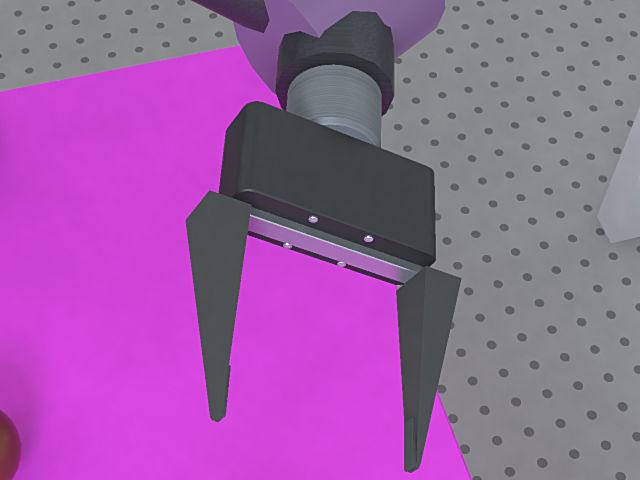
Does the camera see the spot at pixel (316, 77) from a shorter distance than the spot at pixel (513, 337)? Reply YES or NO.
YES
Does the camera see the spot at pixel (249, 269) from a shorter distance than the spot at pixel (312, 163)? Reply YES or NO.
NO
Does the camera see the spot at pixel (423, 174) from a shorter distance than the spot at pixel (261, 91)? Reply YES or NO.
YES
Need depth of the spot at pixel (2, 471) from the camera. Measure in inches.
28.0
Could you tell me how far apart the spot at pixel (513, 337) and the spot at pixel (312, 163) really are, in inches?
42.7
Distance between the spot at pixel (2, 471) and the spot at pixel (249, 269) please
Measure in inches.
9.5
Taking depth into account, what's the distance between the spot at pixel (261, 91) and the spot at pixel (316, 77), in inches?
12.8
